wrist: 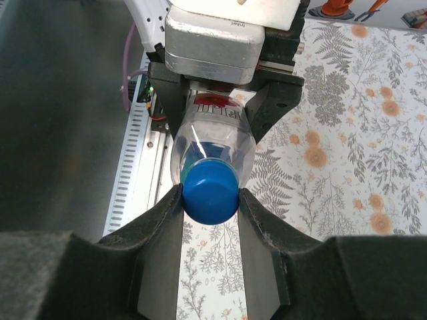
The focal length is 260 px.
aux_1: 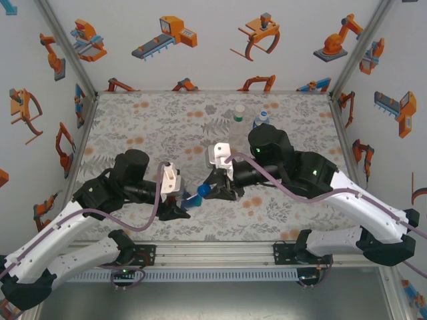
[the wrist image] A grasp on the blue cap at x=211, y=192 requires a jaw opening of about 2.9 centimeters.
